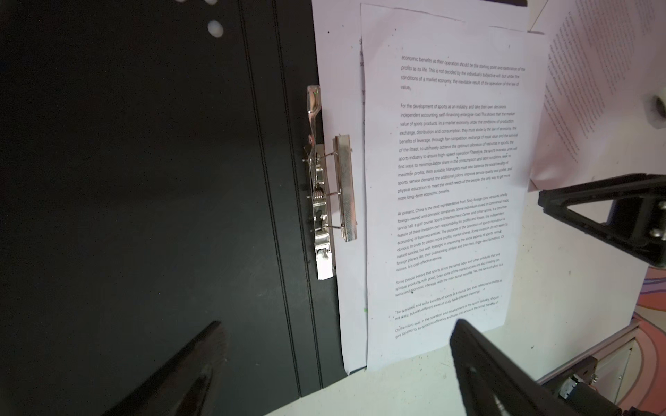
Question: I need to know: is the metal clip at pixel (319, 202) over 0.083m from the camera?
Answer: yes

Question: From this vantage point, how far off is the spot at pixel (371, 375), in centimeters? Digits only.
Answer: 23.9

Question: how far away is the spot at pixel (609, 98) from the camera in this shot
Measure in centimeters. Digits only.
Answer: 30.1

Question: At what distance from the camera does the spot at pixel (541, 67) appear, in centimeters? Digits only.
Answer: 23.7

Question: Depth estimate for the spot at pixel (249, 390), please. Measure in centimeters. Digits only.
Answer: 18.6

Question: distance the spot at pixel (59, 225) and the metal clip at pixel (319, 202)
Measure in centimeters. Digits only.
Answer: 14.4

